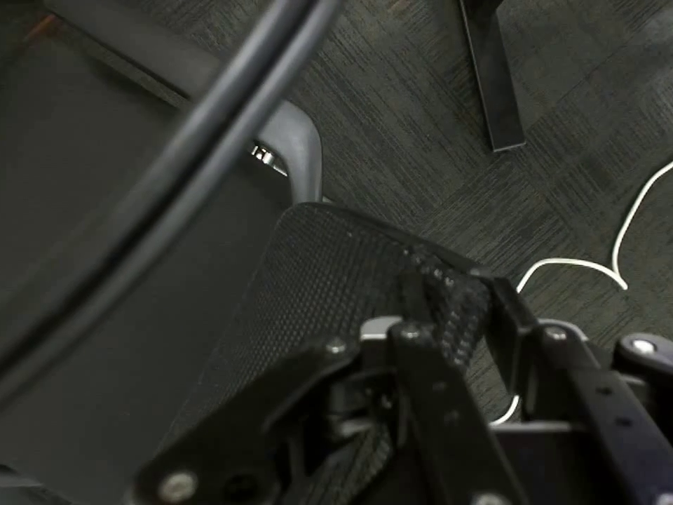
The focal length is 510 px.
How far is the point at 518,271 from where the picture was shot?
3.692ft

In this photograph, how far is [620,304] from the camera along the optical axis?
1.138 m

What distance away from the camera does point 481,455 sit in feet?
0.254

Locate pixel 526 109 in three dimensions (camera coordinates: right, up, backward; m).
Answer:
(0.414, 0.310, -1.102)

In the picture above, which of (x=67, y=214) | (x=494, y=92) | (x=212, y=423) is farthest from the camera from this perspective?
(x=494, y=92)

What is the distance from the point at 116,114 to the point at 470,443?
64.8 cm

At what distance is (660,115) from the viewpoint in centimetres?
111.3

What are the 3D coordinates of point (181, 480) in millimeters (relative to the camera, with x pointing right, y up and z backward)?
(-24, -36, -83)

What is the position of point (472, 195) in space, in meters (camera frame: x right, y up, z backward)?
(0.297, 0.125, -1.108)

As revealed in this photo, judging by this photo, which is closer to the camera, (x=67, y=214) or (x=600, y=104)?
(x=67, y=214)

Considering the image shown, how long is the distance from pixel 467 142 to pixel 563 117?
8.84 inches

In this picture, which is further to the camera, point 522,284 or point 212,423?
point 522,284

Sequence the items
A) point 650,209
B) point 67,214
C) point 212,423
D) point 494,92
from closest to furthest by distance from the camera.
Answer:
point 212,423 → point 67,214 → point 494,92 → point 650,209

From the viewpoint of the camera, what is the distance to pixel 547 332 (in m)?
0.125

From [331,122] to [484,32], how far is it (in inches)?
14.03

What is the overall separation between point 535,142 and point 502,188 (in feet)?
0.405

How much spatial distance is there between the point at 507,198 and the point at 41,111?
2.875 feet

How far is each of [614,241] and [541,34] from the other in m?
0.482

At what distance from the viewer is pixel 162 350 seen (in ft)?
2.263

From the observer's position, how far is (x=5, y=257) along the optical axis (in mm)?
636

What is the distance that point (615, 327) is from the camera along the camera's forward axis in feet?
3.744

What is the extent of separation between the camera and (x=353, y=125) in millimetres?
1076

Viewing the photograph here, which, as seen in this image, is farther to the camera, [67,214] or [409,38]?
[409,38]
